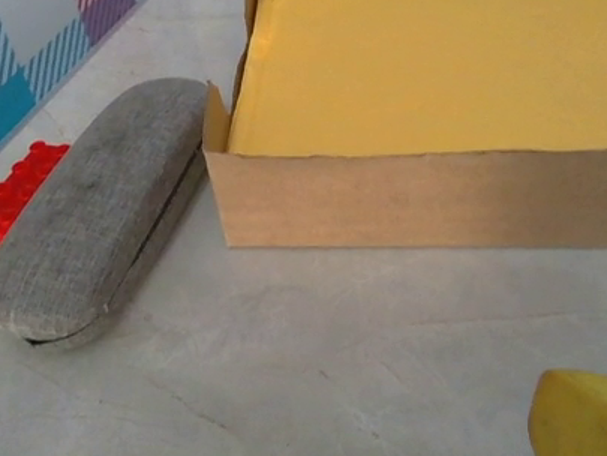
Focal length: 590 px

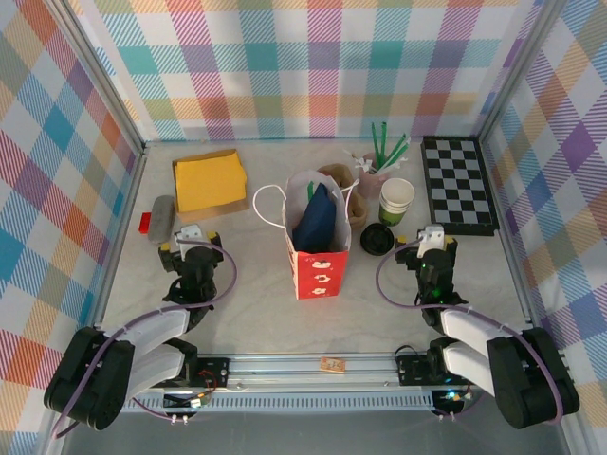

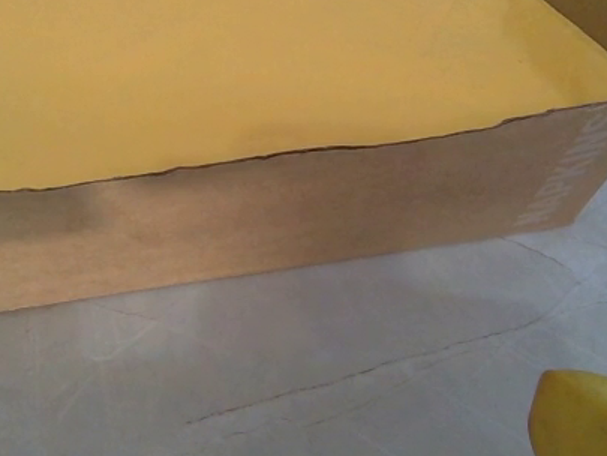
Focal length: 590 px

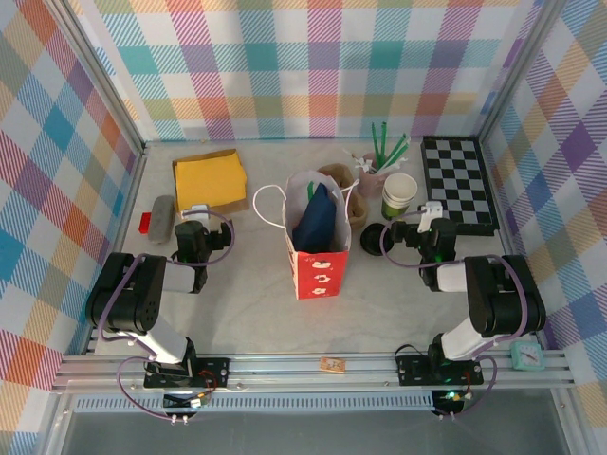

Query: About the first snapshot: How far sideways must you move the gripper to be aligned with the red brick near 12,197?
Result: 105 mm to the left
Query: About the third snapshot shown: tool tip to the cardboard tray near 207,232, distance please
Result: 54 mm
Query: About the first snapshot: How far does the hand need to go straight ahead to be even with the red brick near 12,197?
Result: 187 mm
